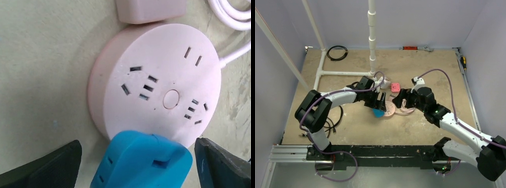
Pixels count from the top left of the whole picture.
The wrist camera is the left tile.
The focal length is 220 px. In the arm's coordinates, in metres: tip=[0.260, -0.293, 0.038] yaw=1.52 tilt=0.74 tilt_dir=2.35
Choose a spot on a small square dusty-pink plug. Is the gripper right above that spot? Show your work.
Small square dusty-pink plug: at (150, 2)
Spot straight below the gripper: (141, 141)
Offset right in the picture ~ 0.007 m
Offset up in the picture ~ 0.088 m
Picture right, in the arm's axes = (cos(yaw), sin(yaw)) = (cos(1.52), sin(1.52)) = (0.051, 0.999)
Picture up, in the arm's axes = (-sin(yaw), cos(yaw)) = (-0.999, 0.051)
Move = offset right * picture right + offset up * picture up = 0.007 * (0.051, 0.999) + 0.088 * (-0.999, 0.051) = (-0.088, 0.011) m
New position = tip + move = (0.260, -0.293) + (-0.088, 0.011) = (0.172, -0.282) m
Distance to move = sqrt((-0.088)**2 + 0.011**2) = 0.089 m
Lined up (within 0.02 m)? 0.089 >= 0.02, so no
